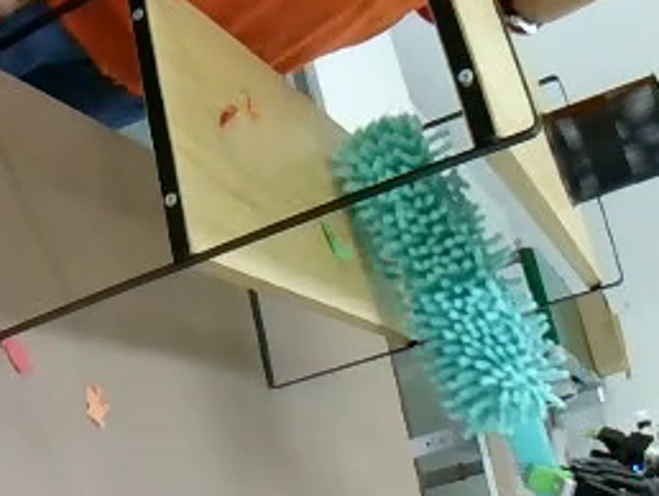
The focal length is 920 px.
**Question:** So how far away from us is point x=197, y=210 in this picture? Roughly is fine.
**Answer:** around 51 cm

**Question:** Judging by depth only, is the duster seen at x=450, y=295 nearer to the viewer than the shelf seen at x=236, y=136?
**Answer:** no

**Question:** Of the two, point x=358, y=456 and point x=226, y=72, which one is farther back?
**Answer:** point x=358, y=456

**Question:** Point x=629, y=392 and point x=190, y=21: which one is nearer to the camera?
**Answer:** point x=190, y=21

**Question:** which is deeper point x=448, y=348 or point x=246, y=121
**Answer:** point x=448, y=348

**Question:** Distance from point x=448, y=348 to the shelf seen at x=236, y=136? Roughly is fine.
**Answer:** around 25 cm

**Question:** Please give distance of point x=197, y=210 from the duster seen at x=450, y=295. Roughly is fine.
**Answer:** around 28 cm

